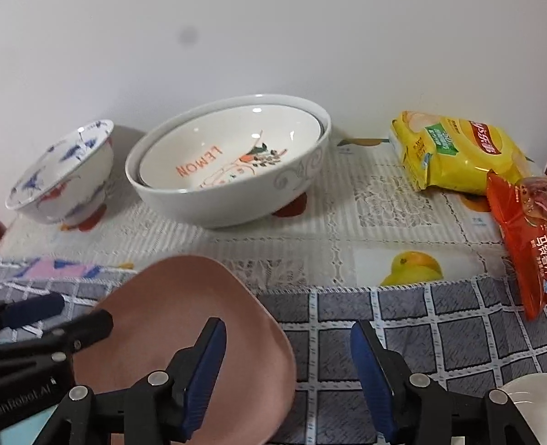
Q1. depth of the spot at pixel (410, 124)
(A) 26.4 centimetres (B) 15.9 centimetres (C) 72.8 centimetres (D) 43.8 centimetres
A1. A

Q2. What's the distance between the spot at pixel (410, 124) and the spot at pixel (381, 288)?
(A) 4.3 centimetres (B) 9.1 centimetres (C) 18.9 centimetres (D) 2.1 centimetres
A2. C

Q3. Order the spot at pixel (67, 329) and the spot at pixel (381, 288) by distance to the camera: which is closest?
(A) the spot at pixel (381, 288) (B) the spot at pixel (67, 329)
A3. B

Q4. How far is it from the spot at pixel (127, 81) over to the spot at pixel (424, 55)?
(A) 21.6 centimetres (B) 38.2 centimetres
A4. B

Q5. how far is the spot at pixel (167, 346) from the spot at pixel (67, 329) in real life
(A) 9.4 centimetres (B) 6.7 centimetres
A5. B

